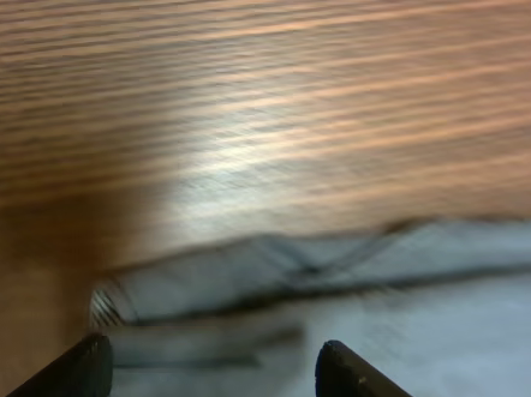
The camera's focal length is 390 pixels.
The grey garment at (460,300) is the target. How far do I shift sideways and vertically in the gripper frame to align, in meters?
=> right: 0.096 m and down: 0.024 m
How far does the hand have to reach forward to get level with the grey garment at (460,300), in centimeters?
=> approx. 5.2 cm
